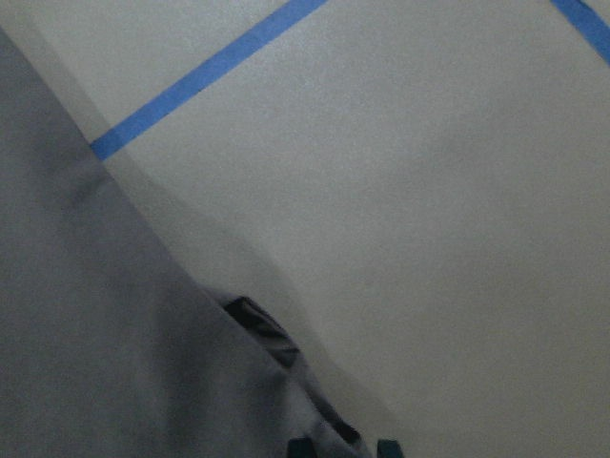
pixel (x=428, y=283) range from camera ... 16.3 cm
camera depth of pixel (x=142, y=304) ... 17.2 cm
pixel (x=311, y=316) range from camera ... 16.7 cm
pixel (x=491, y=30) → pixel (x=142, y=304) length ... 17.4 cm
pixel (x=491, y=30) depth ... 17.3 cm
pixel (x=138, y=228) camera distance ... 17.9 cm
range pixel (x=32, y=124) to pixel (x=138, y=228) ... 6.8 cm
